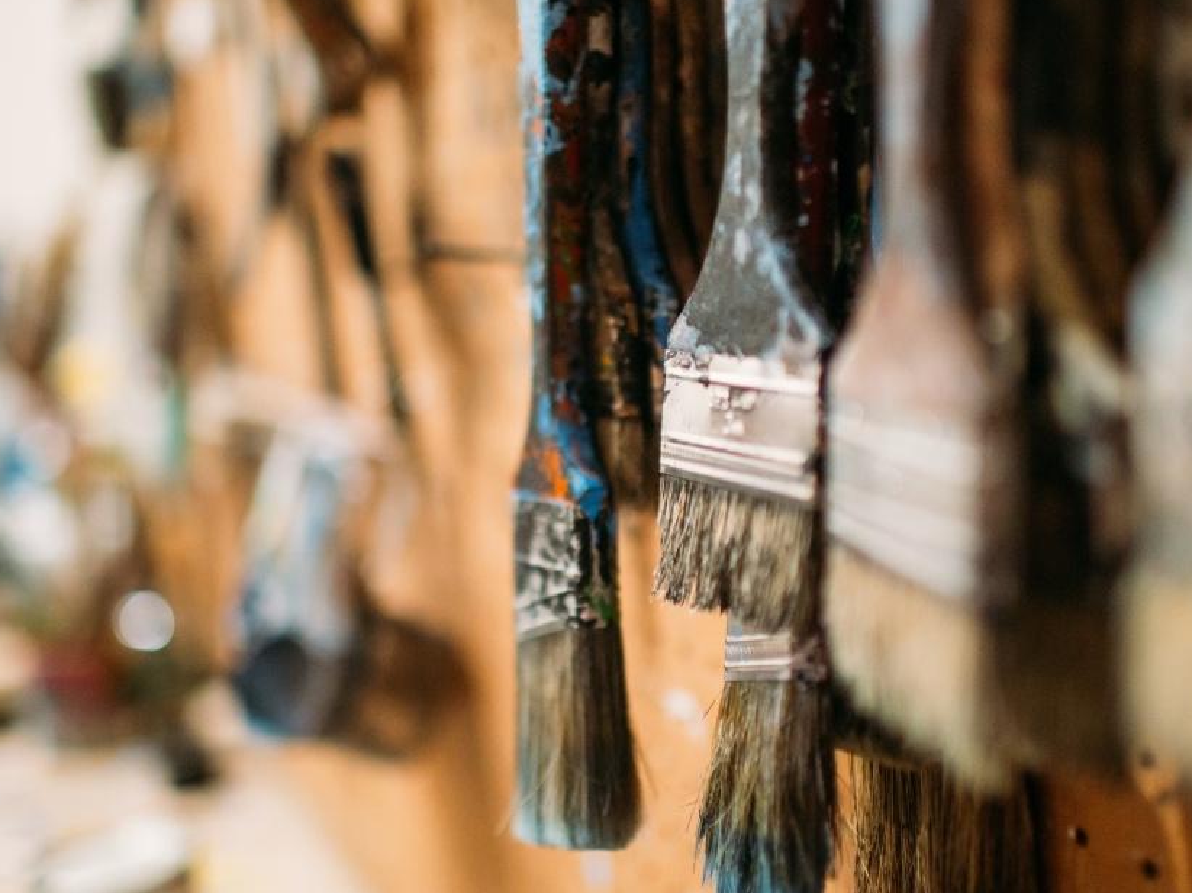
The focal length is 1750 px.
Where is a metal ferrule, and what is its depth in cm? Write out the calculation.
Pixel: (907, 497)
Opposite edges: (834, 409), (976, 589)
Apparent size = √((976 - 834)² + (589 - 409)²) = 229 px
Actual size ≈ 4.6 cm
Depth = focal length · actual size / apparent size = 1750 · 4.6 / 229 = 35.2 cm
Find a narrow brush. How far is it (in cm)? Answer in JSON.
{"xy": [772, 779], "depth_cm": 41.2}
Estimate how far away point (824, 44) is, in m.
0.407
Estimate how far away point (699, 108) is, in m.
0.512
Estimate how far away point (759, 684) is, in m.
0.417
